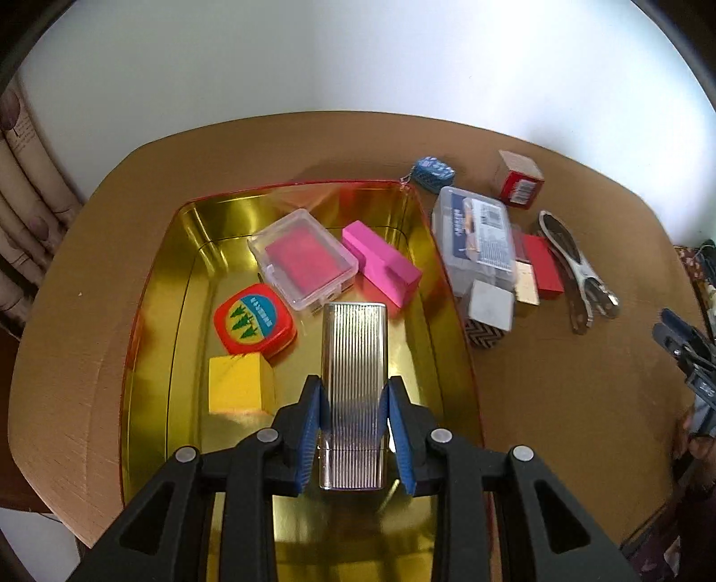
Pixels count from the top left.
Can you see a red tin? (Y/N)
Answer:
Y
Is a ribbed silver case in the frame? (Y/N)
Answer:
Y
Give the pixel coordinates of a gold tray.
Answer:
[152, 314]
